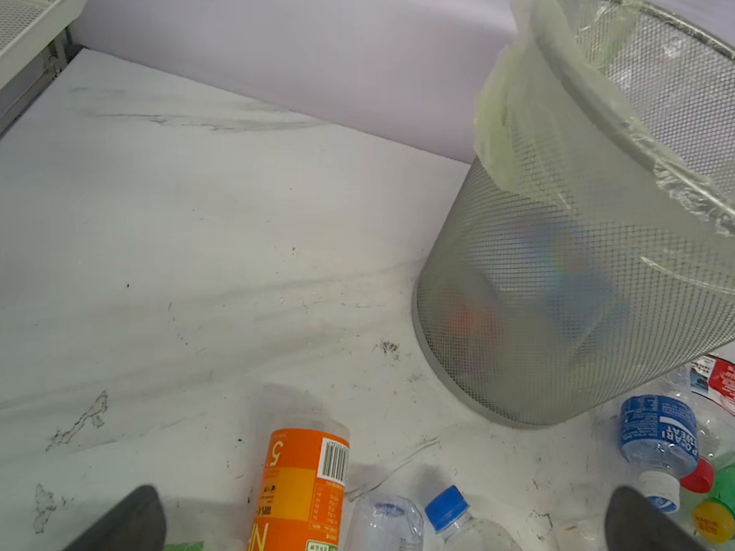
Input: In the tool frame, what is the left/right and up/down move toward the orange-label bottle at (293,538)?
1. 0.059 m to the right and 0.174 m up 2. 0.059 m to the left and 0.174 m down 3. 0.059 m to the left and 0.174 m up 4. 0.059 m to the right and 0.174 m down
Output: 2. 0.059 m to the left and 0.174 m down
Input: Quick check: fingertips to the orange-label bottle at (293,538), along the approach axis, how far?
1. 0.278 m 2. 0.172 m 3. 0.106 m 4. 0.066 m
Output: 3. 0.106 m
